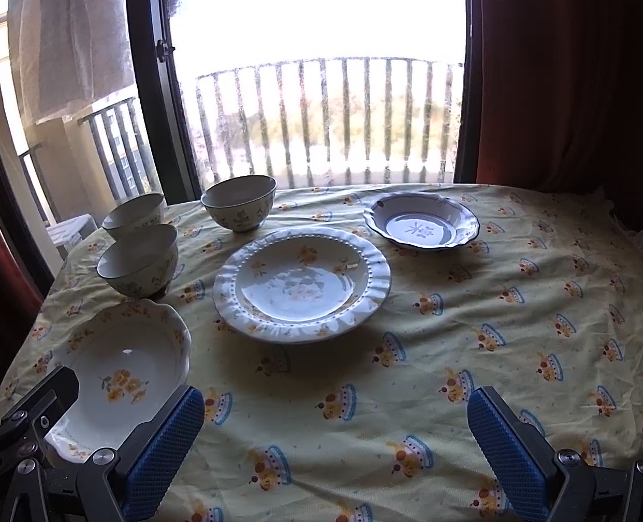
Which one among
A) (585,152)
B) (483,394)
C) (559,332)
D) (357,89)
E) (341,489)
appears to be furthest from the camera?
(357,89)

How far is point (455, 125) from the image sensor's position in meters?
0.741

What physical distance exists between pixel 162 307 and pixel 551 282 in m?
0.508

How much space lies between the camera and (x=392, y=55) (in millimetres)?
643

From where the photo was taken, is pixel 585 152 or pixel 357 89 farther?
pixel 357 89

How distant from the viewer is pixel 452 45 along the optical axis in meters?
0.607

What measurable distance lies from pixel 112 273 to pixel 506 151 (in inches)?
30.09

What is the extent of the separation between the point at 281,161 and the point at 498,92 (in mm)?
558

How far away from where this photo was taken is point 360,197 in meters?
0.586

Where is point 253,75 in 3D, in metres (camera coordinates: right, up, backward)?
(-0.167, 0.457, -0.675)

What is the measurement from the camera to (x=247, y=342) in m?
0.328

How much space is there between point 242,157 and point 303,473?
770 millimetres

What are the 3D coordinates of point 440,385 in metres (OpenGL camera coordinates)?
(0.112, -0.115, -0.266)

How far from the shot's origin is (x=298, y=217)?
53.9cm

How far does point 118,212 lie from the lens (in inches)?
20.26

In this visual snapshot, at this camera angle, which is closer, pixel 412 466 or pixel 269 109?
pixel 412 466

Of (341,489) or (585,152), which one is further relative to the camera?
(585,152)

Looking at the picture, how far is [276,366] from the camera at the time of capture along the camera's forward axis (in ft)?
0.989

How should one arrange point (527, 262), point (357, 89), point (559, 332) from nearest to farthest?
point (559, 332) → point (527, 262) → point (357, 89)

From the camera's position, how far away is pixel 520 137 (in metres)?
0.549

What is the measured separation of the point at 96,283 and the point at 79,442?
307 mm

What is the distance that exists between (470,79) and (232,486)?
34.02 inches

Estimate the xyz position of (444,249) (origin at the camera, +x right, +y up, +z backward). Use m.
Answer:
(0.177, 0.019, -0.437)
